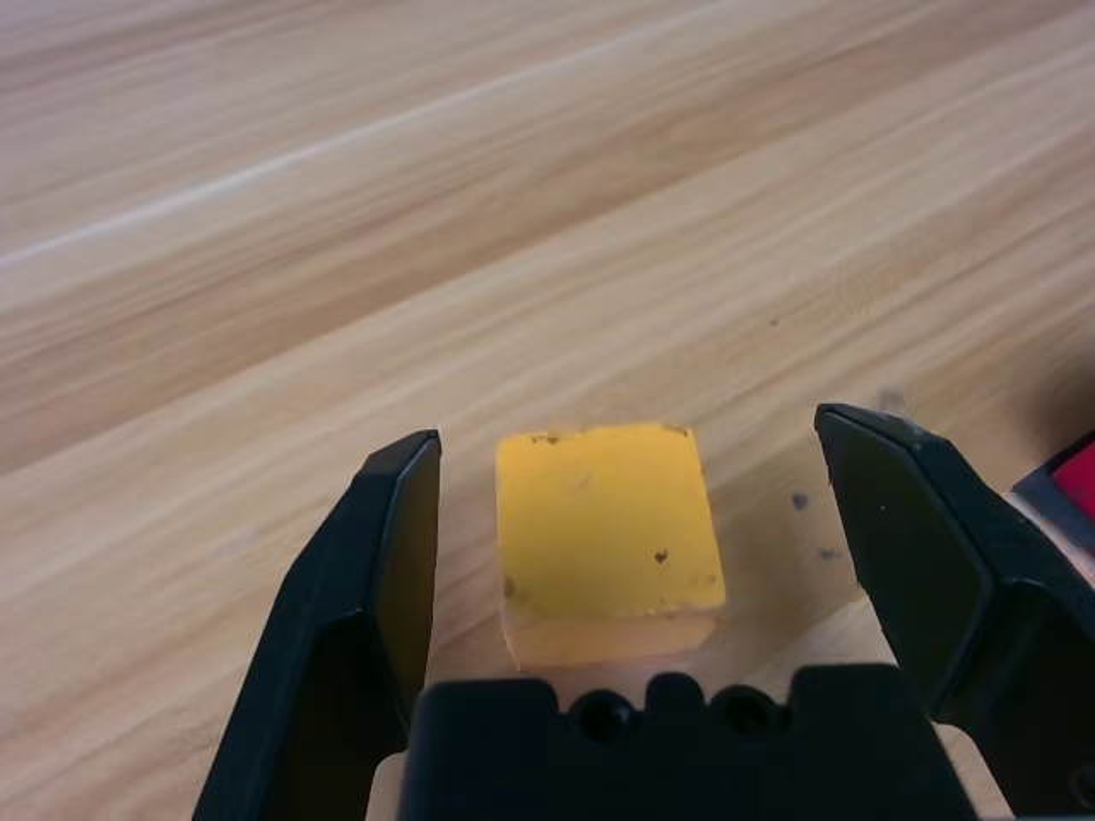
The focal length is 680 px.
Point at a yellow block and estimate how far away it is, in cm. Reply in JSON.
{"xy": [603, 525], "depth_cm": 12.2}
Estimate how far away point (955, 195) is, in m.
0.226
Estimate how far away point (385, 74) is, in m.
0.271
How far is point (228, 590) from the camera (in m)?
0.157
